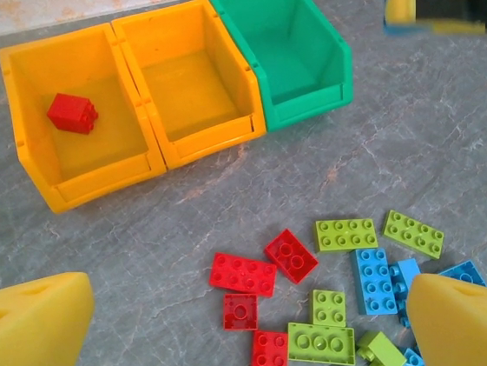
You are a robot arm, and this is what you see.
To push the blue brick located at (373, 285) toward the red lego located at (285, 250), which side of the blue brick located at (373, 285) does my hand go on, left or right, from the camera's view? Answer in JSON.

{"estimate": "right"}

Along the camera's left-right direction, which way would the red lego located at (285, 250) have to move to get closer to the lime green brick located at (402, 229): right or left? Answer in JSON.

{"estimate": "right"}

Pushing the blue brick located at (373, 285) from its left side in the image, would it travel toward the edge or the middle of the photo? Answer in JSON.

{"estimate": "the edge"}

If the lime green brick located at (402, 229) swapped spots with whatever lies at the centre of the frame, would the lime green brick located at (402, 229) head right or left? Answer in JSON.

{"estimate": "left"}

